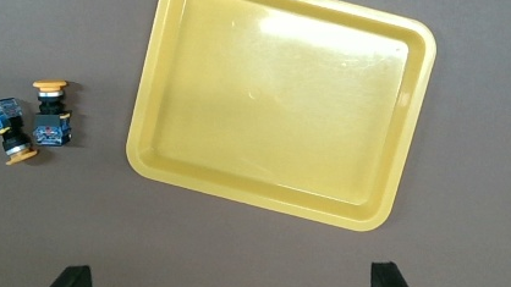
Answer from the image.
<question>left or right for the yellow tray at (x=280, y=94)</question>
<answer>right</answer>
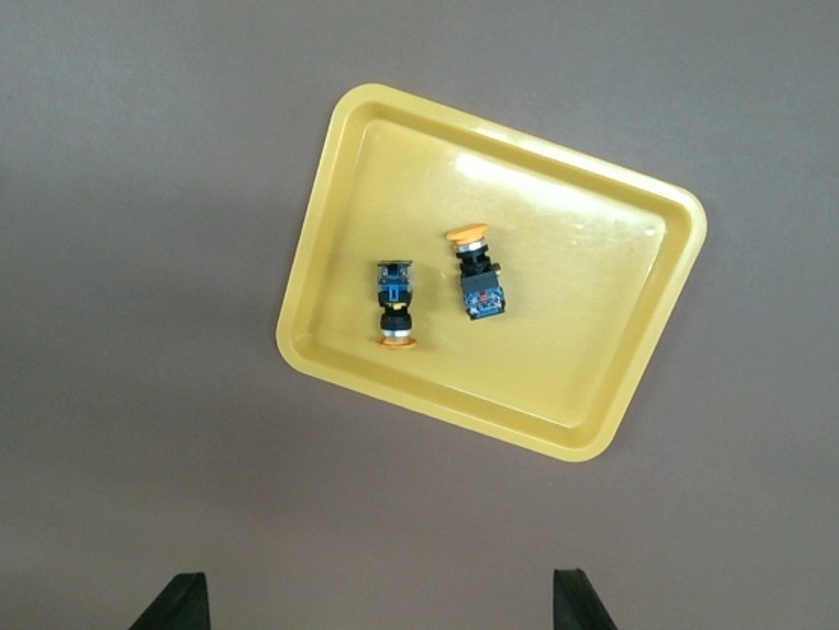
<question>left or right for the yellow tray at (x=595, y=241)</question>
<answer>right</answer>
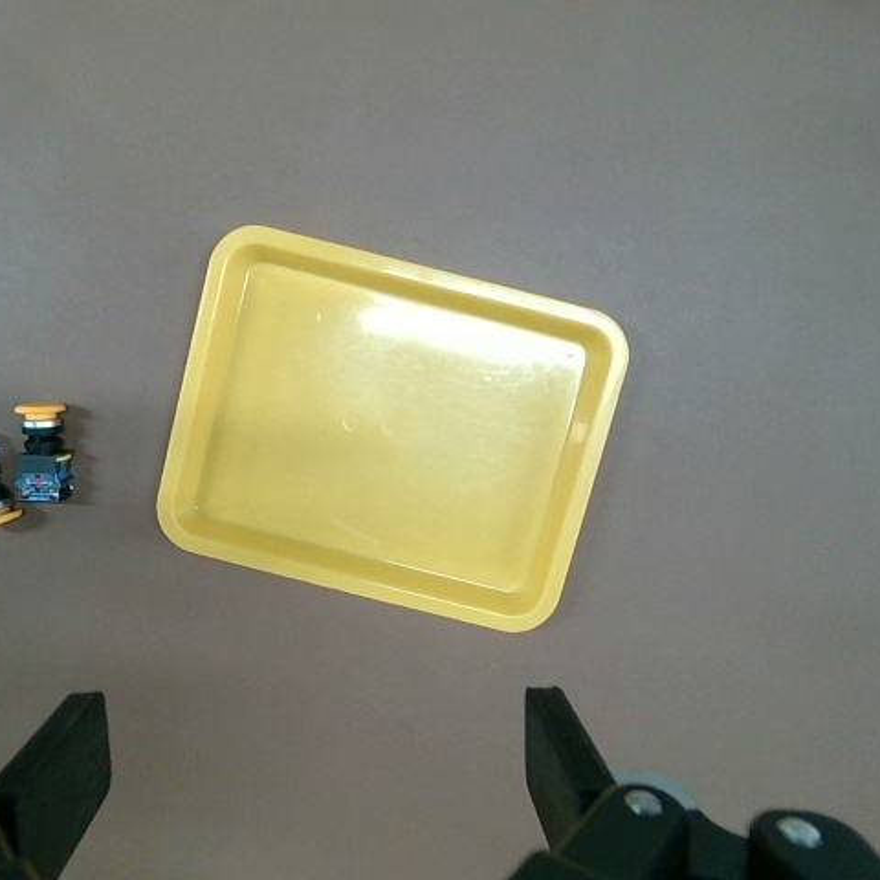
<question>left or right for the yellow tray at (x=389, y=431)</question>
<answer>right</answer>
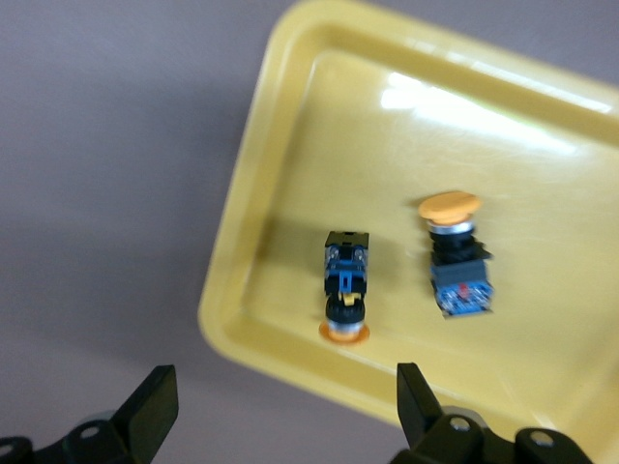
<question>left or right for the yellow tray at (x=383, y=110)</question>
<answer>right</answer>
